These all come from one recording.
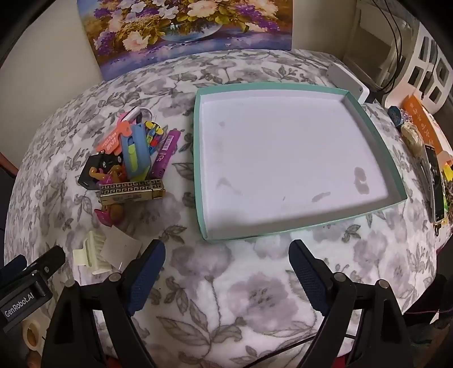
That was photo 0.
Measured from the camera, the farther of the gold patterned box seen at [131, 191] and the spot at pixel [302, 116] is the spot at pixel [302, 116].
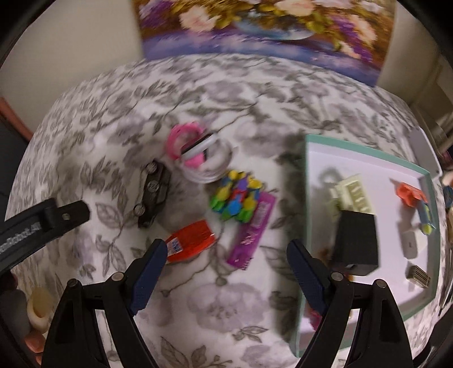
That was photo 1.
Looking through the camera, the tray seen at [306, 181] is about 15.2 cm away.
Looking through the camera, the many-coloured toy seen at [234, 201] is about 14.3 cm away.
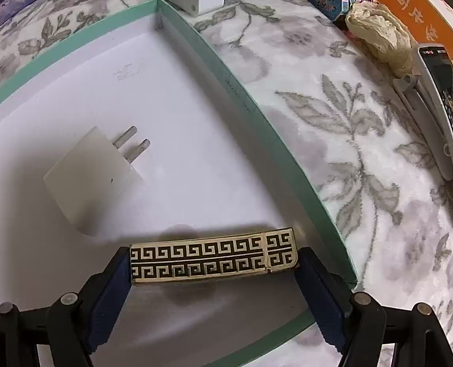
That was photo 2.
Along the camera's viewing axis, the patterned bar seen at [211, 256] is 10.8 cm out.
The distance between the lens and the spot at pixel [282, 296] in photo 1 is 14.4 cm.
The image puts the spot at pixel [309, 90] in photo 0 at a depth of 24.6 cm.
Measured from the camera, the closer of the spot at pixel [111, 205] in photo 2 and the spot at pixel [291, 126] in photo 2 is the spot at pixel [111, 205] in photo 2.
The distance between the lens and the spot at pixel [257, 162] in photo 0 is 21.5 cm.
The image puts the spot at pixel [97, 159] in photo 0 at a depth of 21.4 cm.
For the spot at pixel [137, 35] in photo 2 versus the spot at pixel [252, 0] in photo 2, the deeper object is the spot at pixel [252, 0] in photo 2.
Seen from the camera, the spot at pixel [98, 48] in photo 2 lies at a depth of 15.2 cm.
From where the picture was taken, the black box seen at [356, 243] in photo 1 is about 10.9 cm away.
